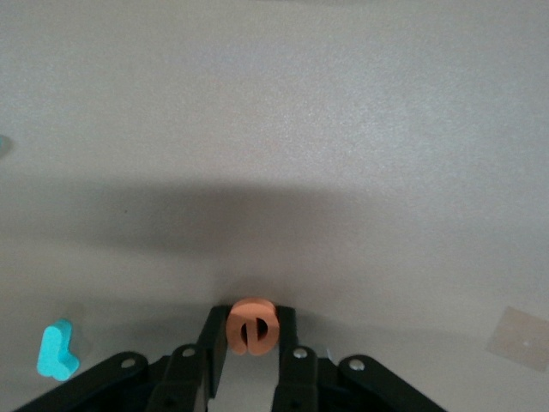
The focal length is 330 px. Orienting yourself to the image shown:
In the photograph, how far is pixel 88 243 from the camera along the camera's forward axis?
15.7cm

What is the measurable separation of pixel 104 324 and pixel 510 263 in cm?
19.5

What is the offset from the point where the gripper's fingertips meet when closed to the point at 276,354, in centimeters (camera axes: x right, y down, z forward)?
(1.1, 1.1, -0.4)

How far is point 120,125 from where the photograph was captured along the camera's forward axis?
0.15m

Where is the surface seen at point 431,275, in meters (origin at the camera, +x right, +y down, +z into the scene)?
(0.072, 0.032, 0.153)

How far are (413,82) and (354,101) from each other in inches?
1.05

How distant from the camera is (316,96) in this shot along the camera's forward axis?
0.15 metres

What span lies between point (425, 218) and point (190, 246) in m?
0.11

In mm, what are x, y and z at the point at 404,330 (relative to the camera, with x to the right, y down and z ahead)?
(60, 58, 156)

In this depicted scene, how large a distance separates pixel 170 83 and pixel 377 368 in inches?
5.54

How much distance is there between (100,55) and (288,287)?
13.6cm

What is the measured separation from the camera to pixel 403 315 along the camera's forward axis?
15.5 cm

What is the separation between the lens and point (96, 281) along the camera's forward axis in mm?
159

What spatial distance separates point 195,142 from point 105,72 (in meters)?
0.05

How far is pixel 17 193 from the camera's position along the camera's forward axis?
6.15 inches

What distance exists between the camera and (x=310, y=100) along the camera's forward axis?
14.7 centimetres

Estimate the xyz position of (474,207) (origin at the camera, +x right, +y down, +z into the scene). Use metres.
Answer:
(0.090, 0.000, 0.149)

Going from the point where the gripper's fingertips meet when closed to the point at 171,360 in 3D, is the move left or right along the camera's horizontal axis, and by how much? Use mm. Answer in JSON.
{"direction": "left", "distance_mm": 25}

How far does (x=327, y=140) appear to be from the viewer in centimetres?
14.9

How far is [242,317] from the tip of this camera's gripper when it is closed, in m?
0.02

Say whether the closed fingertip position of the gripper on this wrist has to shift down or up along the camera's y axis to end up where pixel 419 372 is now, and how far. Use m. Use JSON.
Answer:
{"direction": "down", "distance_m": 0.020}

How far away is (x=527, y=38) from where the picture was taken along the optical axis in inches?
5.57
